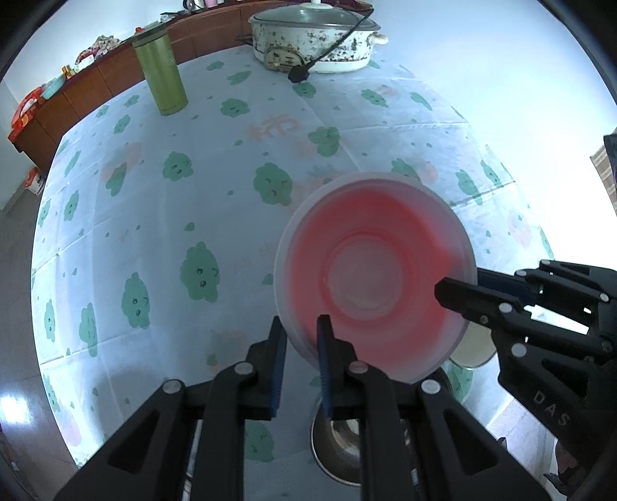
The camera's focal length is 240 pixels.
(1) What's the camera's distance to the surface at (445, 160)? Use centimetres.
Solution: About 30.8 cm
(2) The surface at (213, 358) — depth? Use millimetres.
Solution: About 210 mm
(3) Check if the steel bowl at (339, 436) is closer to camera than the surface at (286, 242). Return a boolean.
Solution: False
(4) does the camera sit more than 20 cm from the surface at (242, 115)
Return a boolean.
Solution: True
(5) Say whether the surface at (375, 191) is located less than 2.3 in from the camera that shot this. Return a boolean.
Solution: False
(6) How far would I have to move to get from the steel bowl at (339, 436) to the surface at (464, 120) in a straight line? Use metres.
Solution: About 0.610 m
